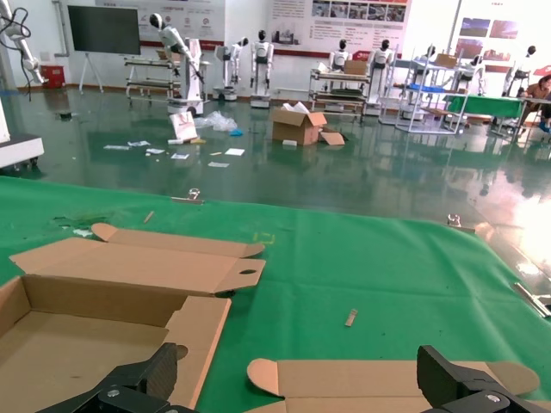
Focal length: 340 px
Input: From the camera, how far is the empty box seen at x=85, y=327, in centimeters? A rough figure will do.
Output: The distance from the camera to the empty box seen at x=85, y=327 is 40 cm.
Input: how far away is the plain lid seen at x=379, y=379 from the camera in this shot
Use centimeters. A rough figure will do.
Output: The estimated depth of the plain lid seen at x=379, y=379 from the camera is 36 cm.
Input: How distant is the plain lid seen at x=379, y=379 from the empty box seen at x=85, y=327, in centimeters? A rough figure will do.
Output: The distance from the empty box seen at x=85, y=327 to the plain lid seen at x=379, y=379 is 34 cm.
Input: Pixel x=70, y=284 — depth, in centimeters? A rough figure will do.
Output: The camera is separated from pixel x=70, y=284 by 41 cm.
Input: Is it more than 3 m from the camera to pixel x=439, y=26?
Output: Yes.
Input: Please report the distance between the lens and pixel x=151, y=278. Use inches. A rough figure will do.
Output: Seen from the camera, pixel x=151, y=278 lies at a depth of 17 in.
